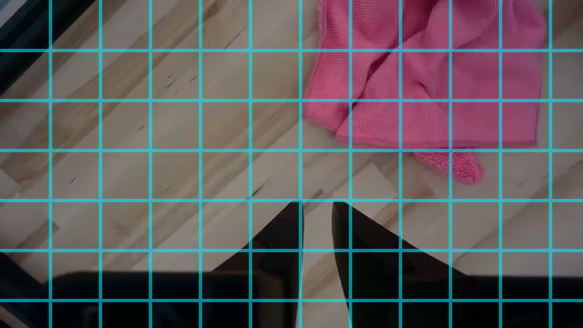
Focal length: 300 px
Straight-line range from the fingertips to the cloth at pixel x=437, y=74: 0.183m.
